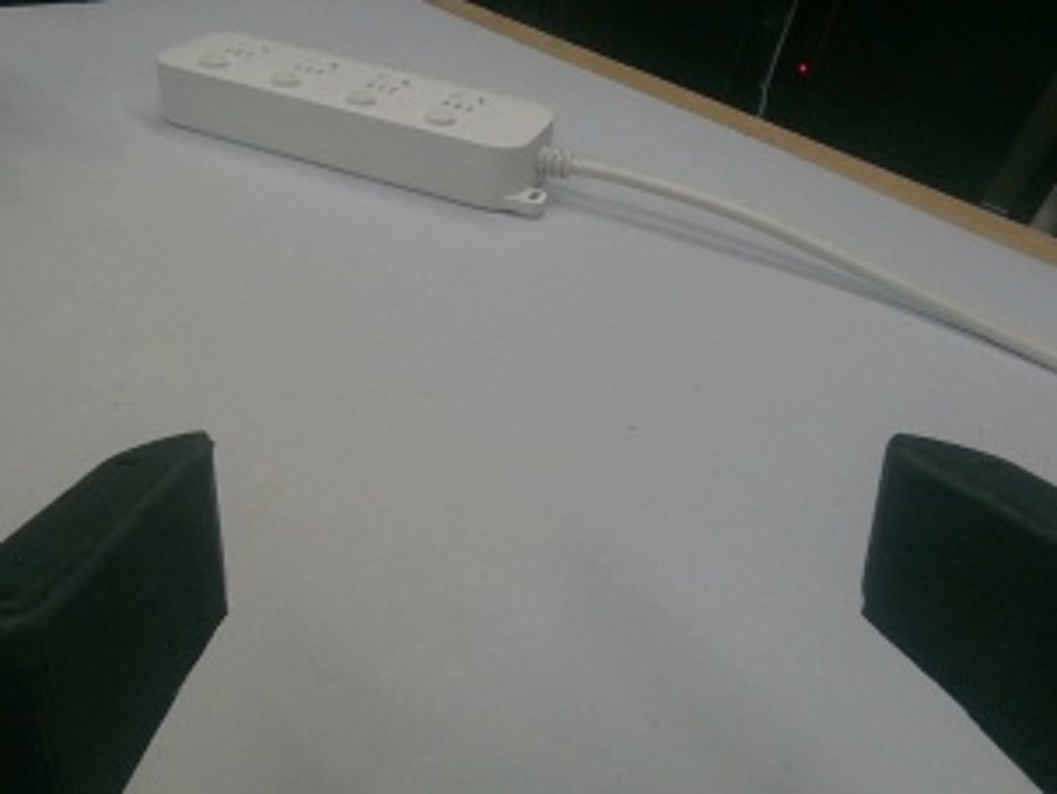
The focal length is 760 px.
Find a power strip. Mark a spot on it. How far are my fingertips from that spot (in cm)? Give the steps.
Where the fingertips would meet: pixel (517, 463), depth ≈ 11.2 cm
Power strip: pixel (439, 138), depth ≈ 34.7 cm
Ahead = object depth - fingertip depth = 34.7 - 11.2 = 23.5 cm
Right of the fingertips ≈ -1.7 cm
Down from the fingertips ≈ -13.5 cm
Straight-line distance = √(ahead² + right² + down²) = √(23.5² + (-1.7)² + (-13.5)²) = 27.2 cm
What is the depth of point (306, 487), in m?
0.217
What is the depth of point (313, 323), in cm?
27.7
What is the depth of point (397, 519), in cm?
21.1
